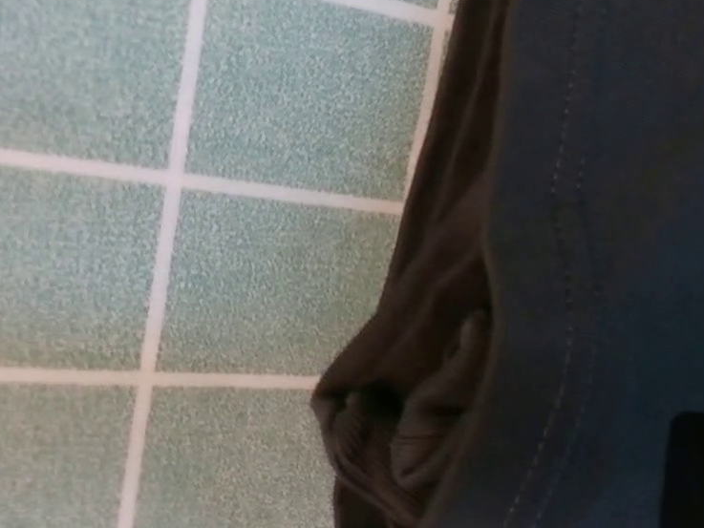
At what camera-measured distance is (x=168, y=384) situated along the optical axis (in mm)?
177

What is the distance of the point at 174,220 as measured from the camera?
0.171m

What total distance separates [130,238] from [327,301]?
0.136 feet

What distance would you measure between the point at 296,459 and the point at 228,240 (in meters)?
0.051

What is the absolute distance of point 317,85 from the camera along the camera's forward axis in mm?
175

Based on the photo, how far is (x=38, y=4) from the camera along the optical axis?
15.7cm

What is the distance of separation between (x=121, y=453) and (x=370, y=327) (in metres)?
0.055

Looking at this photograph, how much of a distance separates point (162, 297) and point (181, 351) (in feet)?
0.039

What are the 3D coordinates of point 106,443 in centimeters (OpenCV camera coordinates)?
(-4.7, 3.5, 17.5)

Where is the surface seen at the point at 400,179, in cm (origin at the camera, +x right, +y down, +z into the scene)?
(1.0, -1.8, 18.4)

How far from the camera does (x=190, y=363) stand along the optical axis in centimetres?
17.7

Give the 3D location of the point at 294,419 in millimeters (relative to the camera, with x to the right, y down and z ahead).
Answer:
(-12, 33, 187)

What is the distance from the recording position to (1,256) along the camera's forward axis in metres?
0.163

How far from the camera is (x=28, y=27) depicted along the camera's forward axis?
0.157 meters

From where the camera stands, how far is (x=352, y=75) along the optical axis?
17.7 centimetres

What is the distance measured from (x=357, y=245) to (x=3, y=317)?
0.223 ft

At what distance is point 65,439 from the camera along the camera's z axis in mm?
173
